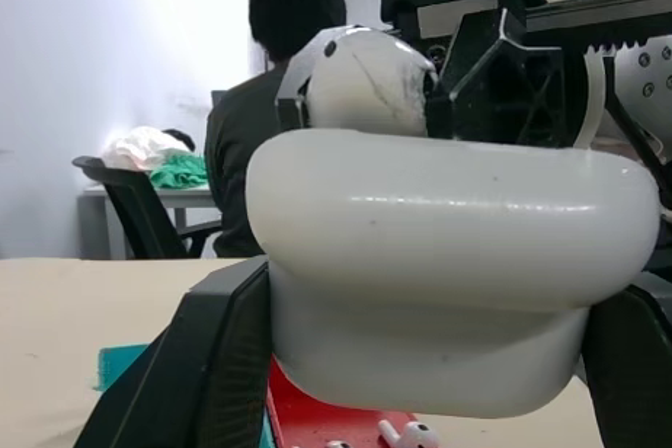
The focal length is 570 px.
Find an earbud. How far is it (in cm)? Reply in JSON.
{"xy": [418, 440], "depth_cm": 27.3}
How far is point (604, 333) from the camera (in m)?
0.085
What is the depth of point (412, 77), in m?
0.087
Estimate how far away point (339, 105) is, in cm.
8.7
